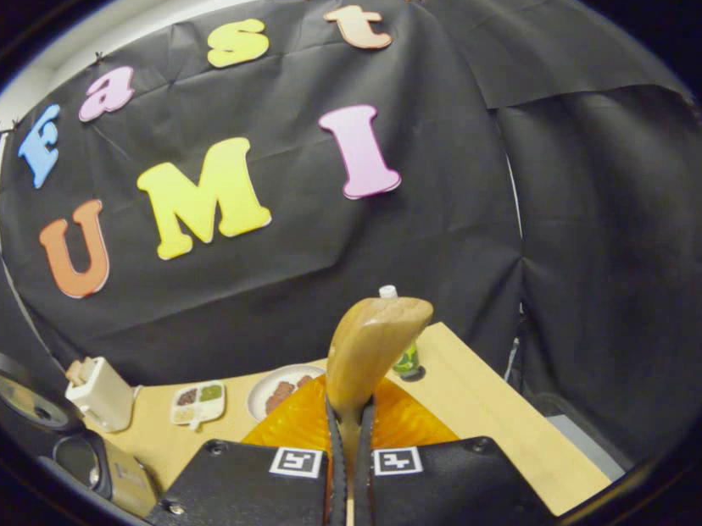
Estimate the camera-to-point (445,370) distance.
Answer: 47.3 cm
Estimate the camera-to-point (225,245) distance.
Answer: 66.3 cm
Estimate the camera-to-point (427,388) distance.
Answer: 44.4 cm
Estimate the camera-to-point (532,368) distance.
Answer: 83.3 cm
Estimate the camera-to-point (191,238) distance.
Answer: 63.7 cm
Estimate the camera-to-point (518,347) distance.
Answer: 91.5 cm
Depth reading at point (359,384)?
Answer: 9.1 cm
